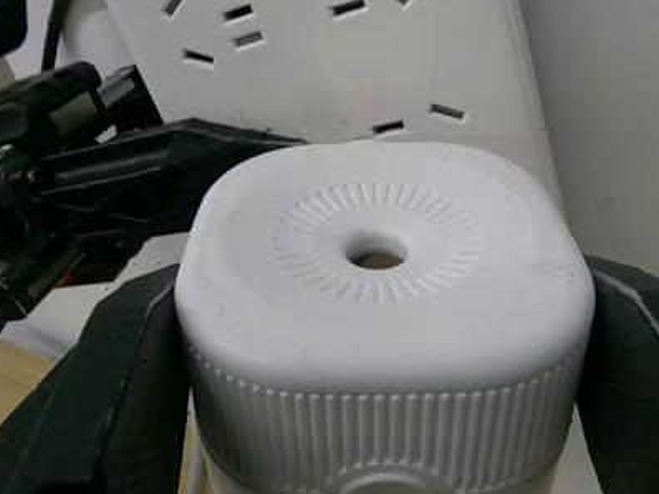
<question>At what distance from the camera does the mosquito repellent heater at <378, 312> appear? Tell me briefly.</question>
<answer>Around 0.079 meters.</answer>
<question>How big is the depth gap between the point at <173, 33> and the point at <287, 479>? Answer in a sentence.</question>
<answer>The point at <173, 33> is farther by 0.079 meters.</answer>
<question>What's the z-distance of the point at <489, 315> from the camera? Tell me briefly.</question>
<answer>Roughly 0.078 meters.</answer>
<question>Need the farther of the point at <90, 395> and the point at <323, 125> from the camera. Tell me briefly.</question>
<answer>the point at <323, 125></answer>
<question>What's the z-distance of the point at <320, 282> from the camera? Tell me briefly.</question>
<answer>Close to 0.085 meters.</answer>
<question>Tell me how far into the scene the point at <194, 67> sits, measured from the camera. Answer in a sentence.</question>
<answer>It's 0.163 meters away.</answer>
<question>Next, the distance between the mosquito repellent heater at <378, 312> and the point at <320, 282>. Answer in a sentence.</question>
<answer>The distance is about 0.010 meters.</answer>
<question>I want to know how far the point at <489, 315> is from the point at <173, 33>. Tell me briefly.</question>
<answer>approx 0.119 meters</answer>
